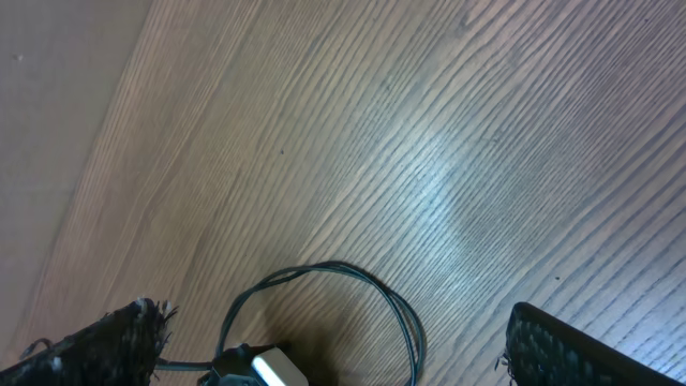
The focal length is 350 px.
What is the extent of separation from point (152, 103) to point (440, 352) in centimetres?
45.9

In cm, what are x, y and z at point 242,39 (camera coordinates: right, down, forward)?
(-11.1, -17.4, 39.8)

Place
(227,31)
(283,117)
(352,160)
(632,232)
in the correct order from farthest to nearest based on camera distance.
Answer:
(227,31) > (283,117) > (352,160) > (632,232)

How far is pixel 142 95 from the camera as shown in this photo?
0.48m

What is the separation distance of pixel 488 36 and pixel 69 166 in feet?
1.95

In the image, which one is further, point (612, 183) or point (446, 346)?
point (446, 346)

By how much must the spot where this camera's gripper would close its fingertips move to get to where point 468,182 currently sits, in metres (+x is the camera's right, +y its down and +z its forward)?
(0.110, -0.042, 0.202)

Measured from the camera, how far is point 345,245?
1.144 feet

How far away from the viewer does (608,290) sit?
0.840 ft

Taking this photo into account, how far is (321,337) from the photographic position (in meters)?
0.36

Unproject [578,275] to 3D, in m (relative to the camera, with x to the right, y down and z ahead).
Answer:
(0.182, 0.064, 0.264)

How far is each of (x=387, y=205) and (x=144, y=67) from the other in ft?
1.28

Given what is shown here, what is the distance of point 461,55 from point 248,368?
0.997 feet

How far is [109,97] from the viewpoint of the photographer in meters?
0.50

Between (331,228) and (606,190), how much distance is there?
231mm

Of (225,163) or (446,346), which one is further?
(225,163)

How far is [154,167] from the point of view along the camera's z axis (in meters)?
0.47

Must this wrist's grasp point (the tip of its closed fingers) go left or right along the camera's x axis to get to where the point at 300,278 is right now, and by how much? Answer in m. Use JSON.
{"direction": "left", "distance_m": 0.042}

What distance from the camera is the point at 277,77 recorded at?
0.38 m

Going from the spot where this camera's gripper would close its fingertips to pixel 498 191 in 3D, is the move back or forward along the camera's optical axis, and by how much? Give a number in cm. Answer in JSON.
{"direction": "forward", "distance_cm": 19.2}

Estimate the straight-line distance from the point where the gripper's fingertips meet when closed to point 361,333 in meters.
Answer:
0.27

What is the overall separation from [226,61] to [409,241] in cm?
29.4

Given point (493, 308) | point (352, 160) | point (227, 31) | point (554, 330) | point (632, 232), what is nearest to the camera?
point (554, 330)

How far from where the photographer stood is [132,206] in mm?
490

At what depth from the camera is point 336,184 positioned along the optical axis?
1.153ft

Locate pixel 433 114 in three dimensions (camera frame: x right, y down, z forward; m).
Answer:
(0.083, -0.068, 0.308)

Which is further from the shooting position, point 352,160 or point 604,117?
point 352,160
